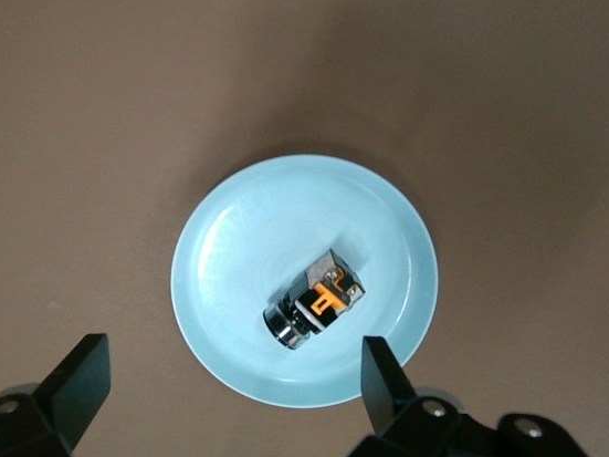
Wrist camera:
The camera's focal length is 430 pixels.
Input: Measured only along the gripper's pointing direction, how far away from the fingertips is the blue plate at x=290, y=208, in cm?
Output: Approx. 14.0 cm
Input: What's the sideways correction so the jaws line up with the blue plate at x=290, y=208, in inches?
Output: Right 1.1 in
